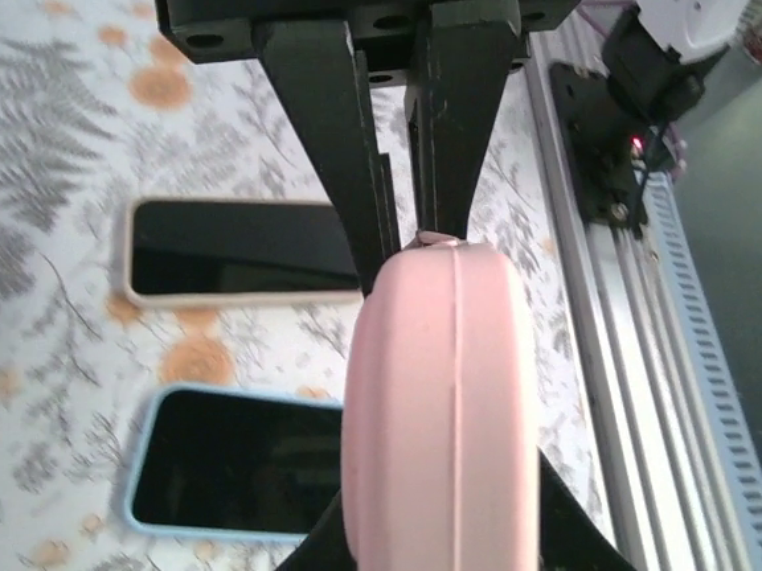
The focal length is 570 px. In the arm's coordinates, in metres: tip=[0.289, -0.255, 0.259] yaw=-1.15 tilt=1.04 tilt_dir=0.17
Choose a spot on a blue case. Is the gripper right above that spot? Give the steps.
Blue case: at (158, 530)
Where the gripper would land: (449, 459)
Error right in the picture ≈ -0.056 m
Error up in the picture ≈ 0.010 m (as if seen from straight overhead; perspective puts the point's pixel below the landing spot)
Picture right, in the arm's axes = (cos(yaw), sin(yaw)) = (cos(-1.15), sin(-1.15)) = (0.408, -0.913)
Picture up, in the arm's axes = (-sin(yaw), cos(yaw)) = (0.913, 0.408)
Move = error right × picture right + error up × picture up = -0.056 × (0.408, -0.913) + 0.010 × (0.913, 0.408) = (-0.014, 0.055) m
New position = tip + move = (0.289, -0.255) + (-0.014, 0.055) = (0.275, -0.200) m
Distance to move = √((-0.014)² + 0.055²) = 0.057 m
Lined up (within 0.02 m)? 0.057 ≥ 0.02, so no
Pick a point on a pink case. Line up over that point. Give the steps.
Pink case: at (442, 385)
Where the gripper would land: (449, 459)
Error right in the picture ≈ -0.014 m
Error up in the picture ≈ 0.001 m
Picture right, in the arm's axes = (cos(yaw), sin(yaw)) = (cos(-1.15), sin(-1.15)) = (0.408, -0.913)
Picture up, in the arm's axes = (-sin(yaw), cos(yaw)) = (0.913, 0.408)
Move = error right × picture right + error up × picture up = -0.014 × (0.408, -0.913) + 0.001 × (0.913, 0.408) = (-0.005, 0.013) m
New position = tip + move = (0.289, -0.255) + (-0.005, 0.013) = (0.284, -0.242) m
Distance to move = √((-0.005)² + 0.013²) = 0.014 m
Already lined up (within 0.02 m)? 0.014 < 0.02, so yes
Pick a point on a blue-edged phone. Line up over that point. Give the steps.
Blue-edged phone: at (236, 464)
Where the gripper would land: (449, 459)
Error right in the picture ≈ -0.025 m
Error up in the picture ≈ 0.043 m
Picture right, in the arm's axes = (cos(yaw), sin(yaw)) = (cos(-1.15), sin(-1.15)) = (0.408, -0.913)
Picture up, in the arm's axes = (-sin(yaw), cos(yaw)) = (0.913, 0.408)
Move = error right × picture right + error up × picture up = -0.025 × (0.408, -0.913) + 0.043 × (0.913, 0.408) = (0.029, 0.040) m
New position = tip + move = (0.289, -0.255) + (0.029, 0.040) = (0.318, -0.215) m
Distance to move = √(0.029² + 0.040²) = 0.049 m
Already lined up (within 0.02 m)? 0.049 ≥ 0.02, so no
